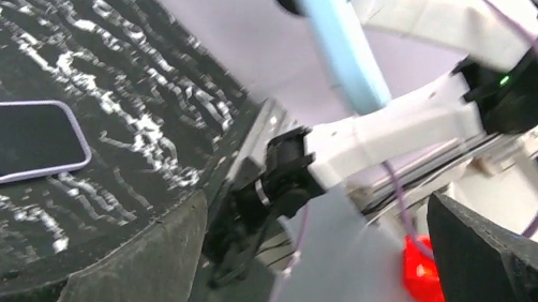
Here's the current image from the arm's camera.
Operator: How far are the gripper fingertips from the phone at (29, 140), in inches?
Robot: 14.4
